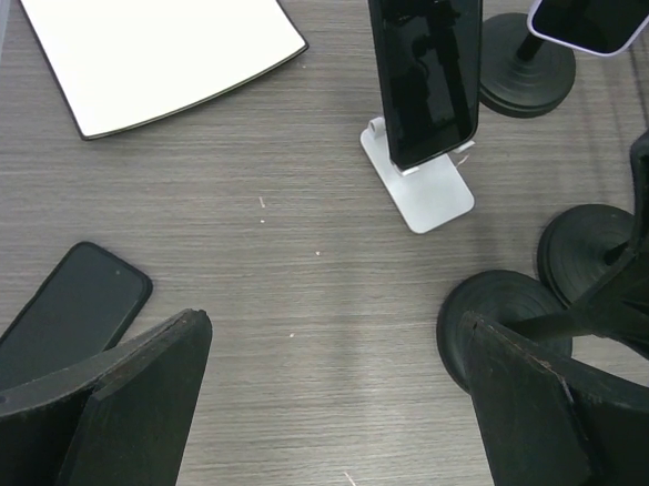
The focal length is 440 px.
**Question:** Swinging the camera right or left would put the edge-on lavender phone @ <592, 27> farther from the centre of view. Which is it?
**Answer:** left

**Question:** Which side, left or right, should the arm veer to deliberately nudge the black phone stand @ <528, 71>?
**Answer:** right

